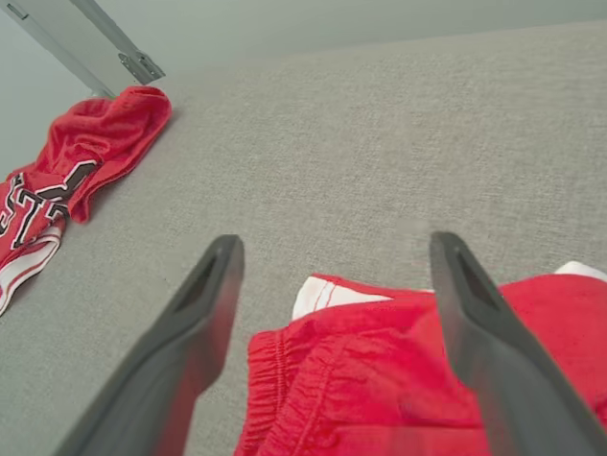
Along the optical axis, what's the offset from pixel (82, 356) to pixel (125, 145)? Roughly is fine.
Answer:
Around 111 mm, I think.
Please report the distance between the lens and the garment at (358, 374). Roughly is fine.
Answer:
Close to 180 mm.
Which has the larger depth value, pixel (548, 304) or pixel (71, 73)?
Answer:
Pixel (71, 73) is further away.
Hey, which is nearer the camera, pixel (193, 41) or pixel (455, 130)?
Answer:
It looks like pixel (455, 130) is nearer.
how far away is pixel (23, 4) from the camera in this shot
Roughly is fine.
Answer:
Maybe 759 mm.
How much distance lies between pixel (23, 4) and the garment at (358, 374), point to point? Roughly is fine.
Answer:
Around 860 mm.
